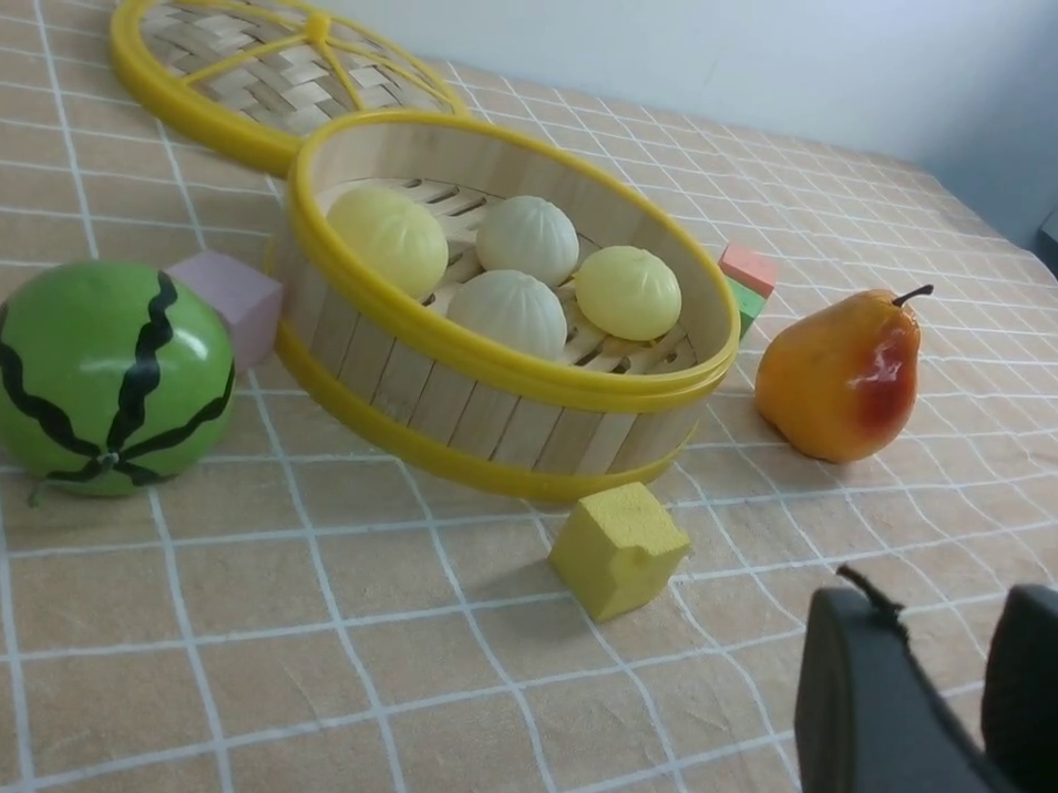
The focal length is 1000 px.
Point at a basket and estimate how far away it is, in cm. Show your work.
Location: (530, 428)
Edge pixels: (287, 221), (704, 402)
Size in pixels = √((704 - 287)² + (402 - 221)²) = 455 px
Actual size ≈ 19.1 cm
Depth = focal length × actual size / size in pixels = 1000 × 19.1 / 455 = 42.0 cm
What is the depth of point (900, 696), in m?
0.092
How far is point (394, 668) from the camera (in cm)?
32.6
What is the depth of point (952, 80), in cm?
109.1
